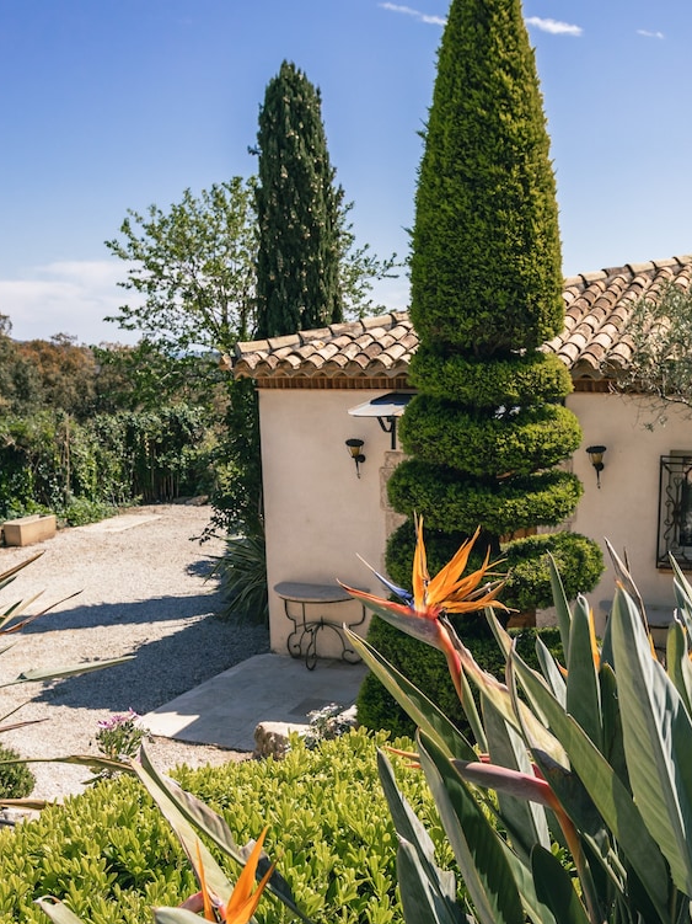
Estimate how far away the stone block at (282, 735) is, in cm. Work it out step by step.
Opposite edges: (254, 730), (308, 733)
Actual span ≈ 39.2 cm
Span in pixels = √((308 - 254)² + (733 - 730)²) = 54 px
Focal length ≈ 850 px
Depth = focal length × actual span / span in pixels = 850 × 39.2 / 54 = 617.0 cm
